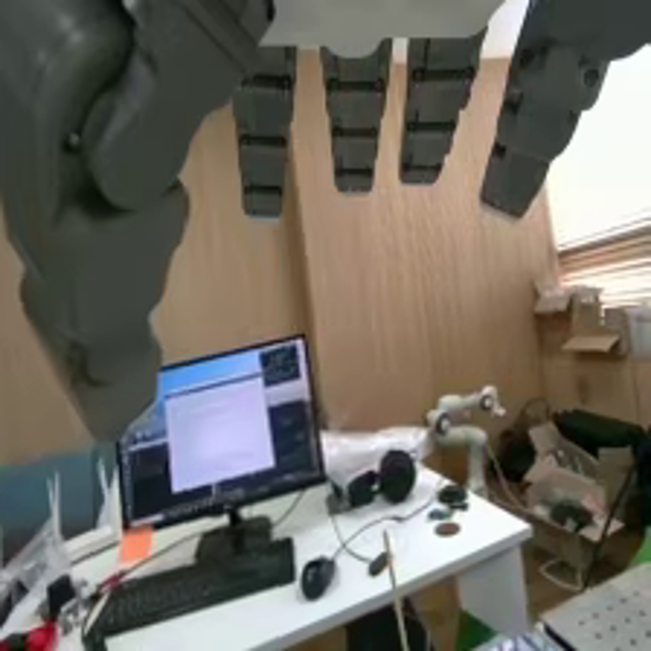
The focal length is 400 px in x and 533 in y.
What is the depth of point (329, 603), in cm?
77.9
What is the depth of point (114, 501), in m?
1.31
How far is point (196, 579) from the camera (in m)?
0.92
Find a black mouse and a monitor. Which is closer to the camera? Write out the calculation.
Black mouse: pixel (318, 573), depth ≈ 81.9 cm
Monitor: pixel (219, 434), depth ≈ 108.5 cm
Compare the depths: 81.9 < 108.5
Closer to the camera: black mouse
